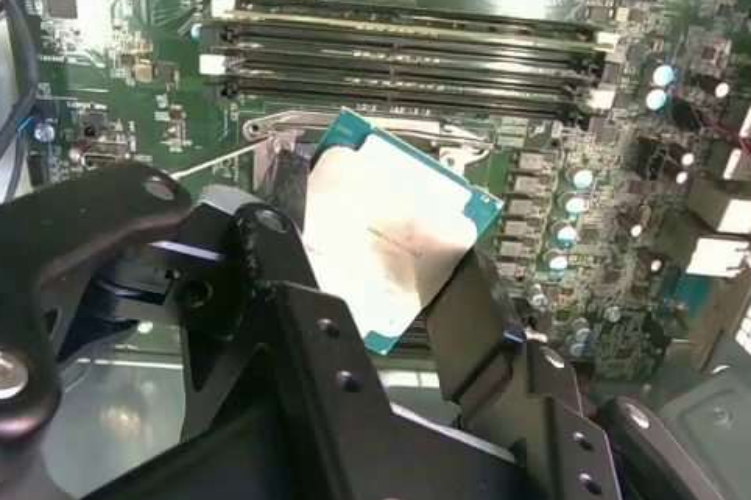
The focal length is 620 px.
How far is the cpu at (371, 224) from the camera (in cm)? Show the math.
Actual span ≈ 4.2 cm
Edge pixels: (309, 176), (444, 282)
Apparent span = sqrt((444 - 309)^2 + (282 - 176)^2) = 172 px
Depth = focal length * actual span / apparent span = 620 * 4.2 / 172 = 15.1 cm
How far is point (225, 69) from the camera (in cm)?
23.2
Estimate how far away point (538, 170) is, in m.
0.27
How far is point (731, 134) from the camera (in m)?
0.25
